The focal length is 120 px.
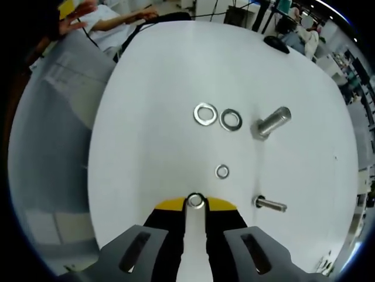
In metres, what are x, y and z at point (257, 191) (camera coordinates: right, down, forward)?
(0.094, 0.068, 0.149)

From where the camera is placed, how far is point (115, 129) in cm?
16.6

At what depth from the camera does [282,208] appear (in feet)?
0.303

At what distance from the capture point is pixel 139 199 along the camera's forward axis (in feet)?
0.469

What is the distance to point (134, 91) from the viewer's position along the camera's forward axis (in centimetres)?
18.3

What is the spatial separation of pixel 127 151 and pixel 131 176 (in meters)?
0.035

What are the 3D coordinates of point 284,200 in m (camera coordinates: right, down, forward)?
(0.153, 0.094, 0.145)

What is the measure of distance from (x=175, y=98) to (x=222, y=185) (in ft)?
0.464

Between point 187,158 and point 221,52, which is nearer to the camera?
point 187,158

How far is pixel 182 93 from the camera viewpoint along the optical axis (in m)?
0.182

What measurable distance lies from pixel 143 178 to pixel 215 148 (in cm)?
10.3

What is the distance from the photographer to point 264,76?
0.668 ft

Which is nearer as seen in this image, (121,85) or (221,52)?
(121,85)

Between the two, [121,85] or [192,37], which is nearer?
[121,85]

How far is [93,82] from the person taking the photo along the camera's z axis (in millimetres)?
169

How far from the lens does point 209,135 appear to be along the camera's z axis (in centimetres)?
16.6

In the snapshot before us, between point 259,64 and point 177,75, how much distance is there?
0.194 meters
